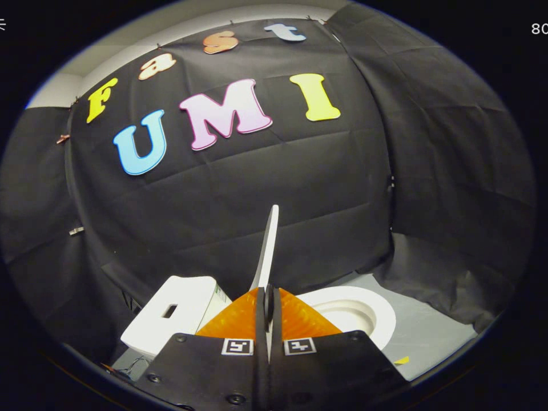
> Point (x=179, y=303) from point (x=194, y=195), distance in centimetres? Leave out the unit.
50
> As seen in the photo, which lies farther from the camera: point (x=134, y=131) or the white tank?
point (x=134, y=131)
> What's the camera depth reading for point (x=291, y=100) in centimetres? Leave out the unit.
67
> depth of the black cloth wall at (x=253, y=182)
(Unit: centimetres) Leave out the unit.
73
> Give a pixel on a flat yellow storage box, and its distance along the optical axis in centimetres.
Not in view.
